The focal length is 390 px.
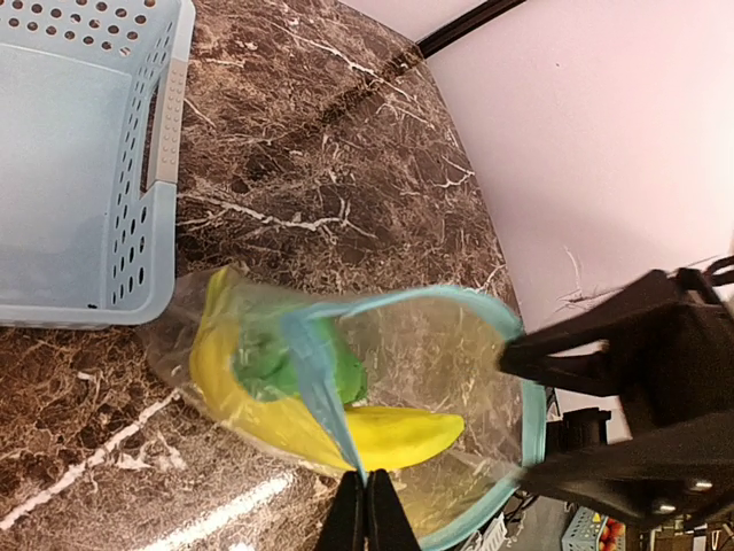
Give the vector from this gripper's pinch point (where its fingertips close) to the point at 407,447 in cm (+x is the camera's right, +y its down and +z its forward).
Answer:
(2.2, 2.9, 8.6)

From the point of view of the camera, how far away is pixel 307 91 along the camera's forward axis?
0.392m

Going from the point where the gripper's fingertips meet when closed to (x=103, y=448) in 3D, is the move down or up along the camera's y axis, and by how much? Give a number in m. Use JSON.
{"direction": "down", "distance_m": 0.041}

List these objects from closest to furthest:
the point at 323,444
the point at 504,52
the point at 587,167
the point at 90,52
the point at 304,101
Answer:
the point at 323,444 → the point at 90,52 → the point at 304,101 → the point at 587,167 → the point at 504,52

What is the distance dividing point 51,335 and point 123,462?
0.081m

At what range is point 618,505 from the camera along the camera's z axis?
0.344ft

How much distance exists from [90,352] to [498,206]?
722mm

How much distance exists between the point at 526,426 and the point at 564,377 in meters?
0.034

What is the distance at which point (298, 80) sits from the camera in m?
0.384

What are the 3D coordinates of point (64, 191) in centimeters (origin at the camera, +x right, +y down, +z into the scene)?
(-17.7, -5.2, 18.9)

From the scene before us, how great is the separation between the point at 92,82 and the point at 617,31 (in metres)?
0.796

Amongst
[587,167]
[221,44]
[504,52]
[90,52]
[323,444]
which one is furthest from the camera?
[504,52]

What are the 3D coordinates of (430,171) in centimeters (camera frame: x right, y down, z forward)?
(10.6, -15.0, 54.4)

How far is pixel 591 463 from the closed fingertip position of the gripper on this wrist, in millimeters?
68

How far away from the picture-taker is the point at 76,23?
0.176m

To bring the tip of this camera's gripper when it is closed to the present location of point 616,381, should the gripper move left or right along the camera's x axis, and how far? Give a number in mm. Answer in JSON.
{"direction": "right", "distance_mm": 117}

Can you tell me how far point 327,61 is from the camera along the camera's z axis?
0.437 metres

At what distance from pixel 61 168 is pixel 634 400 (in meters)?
0.336

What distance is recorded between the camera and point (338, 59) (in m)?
0.458

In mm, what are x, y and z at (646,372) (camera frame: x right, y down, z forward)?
(131, 43, 141)

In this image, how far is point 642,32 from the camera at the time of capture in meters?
0.483

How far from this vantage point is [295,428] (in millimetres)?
150

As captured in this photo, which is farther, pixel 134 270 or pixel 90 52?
pixel 90 52

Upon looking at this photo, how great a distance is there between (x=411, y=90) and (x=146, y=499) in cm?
63.3

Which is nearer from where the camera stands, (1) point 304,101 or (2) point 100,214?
(2) point 100,214

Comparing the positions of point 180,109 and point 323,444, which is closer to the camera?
point 323,444

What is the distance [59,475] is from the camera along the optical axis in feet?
0.488
